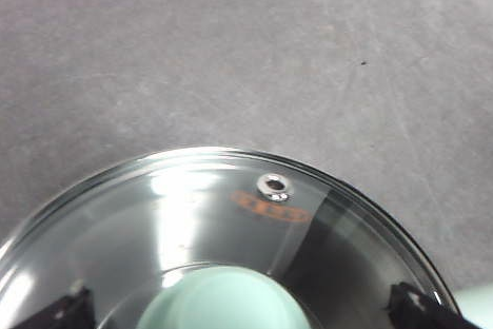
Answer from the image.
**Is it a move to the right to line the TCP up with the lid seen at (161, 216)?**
No

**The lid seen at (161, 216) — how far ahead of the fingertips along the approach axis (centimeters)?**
5.8 centimeters

